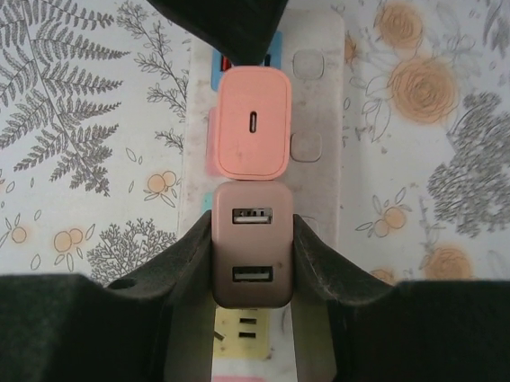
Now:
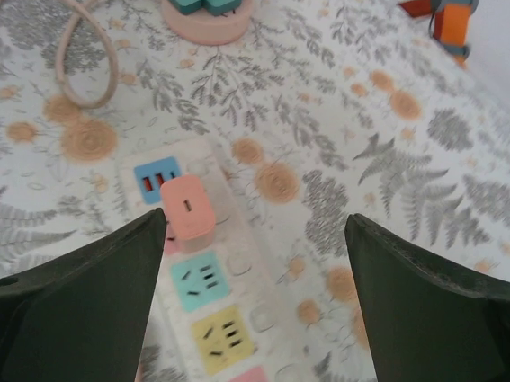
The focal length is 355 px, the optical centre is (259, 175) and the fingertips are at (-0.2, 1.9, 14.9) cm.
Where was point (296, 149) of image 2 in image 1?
[477, 50]
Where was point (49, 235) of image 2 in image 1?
[96, 48]
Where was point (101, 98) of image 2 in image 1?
out of view
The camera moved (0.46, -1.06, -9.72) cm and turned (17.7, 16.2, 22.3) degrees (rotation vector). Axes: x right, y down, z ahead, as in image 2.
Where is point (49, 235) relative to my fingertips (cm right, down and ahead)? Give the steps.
In image 1: (96, 48)
Lens distortion: small
With the camera's turn undone = (96, 48) rotated by (-17.7, -16.2, -22.3) degrees = (-60, 250)
Disparity in x = -60 - 49 = -109 px
Pixels from centre = -60 - 259 = -319 px
Depth = (focal length * move right - pixels from centre * move ahead) / disparity = (355 * 0.46 - (-319) * (-9.72)) / (-109) = (163.3 - 3100.68) / (-109) = -2937.38 / (-109) = 26.9 cm
Right of the camera = (x - centre x) * depth / focal length = (49 - 259) * 26.9 / 355 = -15.9 cm
Down from the camera = (y - centre y) * depth / focal length = (235 - 175) * 26.9 / 355 = 4.5 cm
From the fingertips = (right, down, depth) - fingertips = (-15.9, 4.5, 26.9) - (-0.2, 1.9, 14.9) = (-15.7, 2.6, 12.0) cm
Between the fingers? no
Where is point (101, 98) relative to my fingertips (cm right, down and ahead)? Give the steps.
In image 1: out of view, so can't triangulate
Estimated depth: about 31.3 cm
Right of the camera = (x - centre x) * depth / focal length = (101 - 259) * 31.3 / 355 = -13.9 cm
Down from the camera = (y - centre y) * depth / focal length = (98 - 175) * 31.3 / 355 = -6.8 cm
From the fingertips = (right, down, depth) - fingertips = (-13.9, -6.8, 31.3) - (-0.2, 1.9, 14.9) = (-13.7, -8.7, 16.4) cm
Between the fingers? no
